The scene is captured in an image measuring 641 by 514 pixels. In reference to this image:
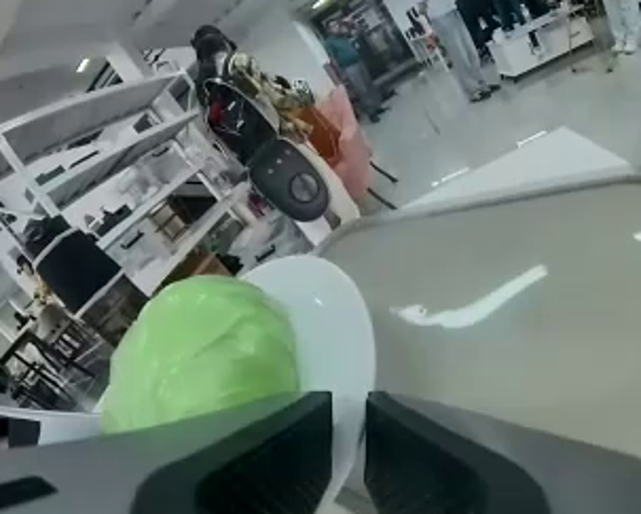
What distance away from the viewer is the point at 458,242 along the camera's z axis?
0.843 feet

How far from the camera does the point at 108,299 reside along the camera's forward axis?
1.228 feet

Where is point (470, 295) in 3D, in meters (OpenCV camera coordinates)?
(0.104, 0.028, 0.208)

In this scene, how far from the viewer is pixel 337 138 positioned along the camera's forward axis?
200.7 cm

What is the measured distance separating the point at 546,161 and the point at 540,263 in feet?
0.452

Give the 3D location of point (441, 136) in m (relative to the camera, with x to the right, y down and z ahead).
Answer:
(1.104, -1.111, 2.684)

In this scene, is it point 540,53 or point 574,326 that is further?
point 540,53

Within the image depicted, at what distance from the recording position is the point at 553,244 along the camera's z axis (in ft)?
0.618

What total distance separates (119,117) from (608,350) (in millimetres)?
3496

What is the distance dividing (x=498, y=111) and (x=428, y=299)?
290.6 cm

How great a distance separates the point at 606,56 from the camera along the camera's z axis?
1814 mm

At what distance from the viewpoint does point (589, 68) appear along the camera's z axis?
187.1cm

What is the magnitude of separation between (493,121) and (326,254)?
102.40 inches

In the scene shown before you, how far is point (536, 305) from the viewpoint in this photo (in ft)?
0.550

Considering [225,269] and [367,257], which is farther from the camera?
[225,269]

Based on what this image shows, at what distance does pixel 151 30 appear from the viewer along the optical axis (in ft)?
10.880

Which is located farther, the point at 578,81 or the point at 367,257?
the point at 578,81

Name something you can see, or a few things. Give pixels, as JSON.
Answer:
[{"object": "cabbage", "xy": [197, 347]}, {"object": "plate", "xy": [331, 314]}]
